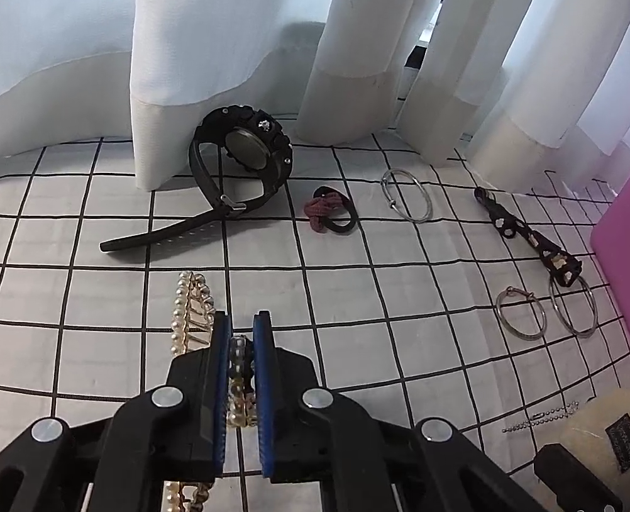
How much distance separates the camera from point (170, 194)? In mm, please. A rough figure will do. Digits only. Answer: 242
Could you estimate how far point (229, 486) is from the camera? In mm, please. A rough figure will do. Digits only. Answer: 157
How much distance separates the camera from point (63, 226)? In mm, please. A rough figure will do. Digits only. Answer: 205
Which is farther out, point (539, 257) or point (322, 55)? Answer: point (539, 257)
Determine whether point (312, 446) is located at a distance greater than 100 mm from the camera. Answer: No
At what distance from the camera does point (44, 1) appear? In mm, please. A rough figure will do. Digits only. Answer: 162
